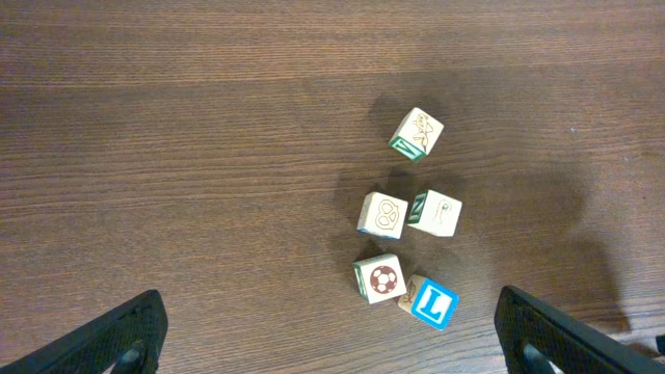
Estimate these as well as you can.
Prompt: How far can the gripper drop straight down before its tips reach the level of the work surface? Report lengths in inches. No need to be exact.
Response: 7 inches

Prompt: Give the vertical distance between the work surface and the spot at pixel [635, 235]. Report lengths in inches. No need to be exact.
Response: 0 inches

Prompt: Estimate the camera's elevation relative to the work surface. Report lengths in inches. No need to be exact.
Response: 11 inches

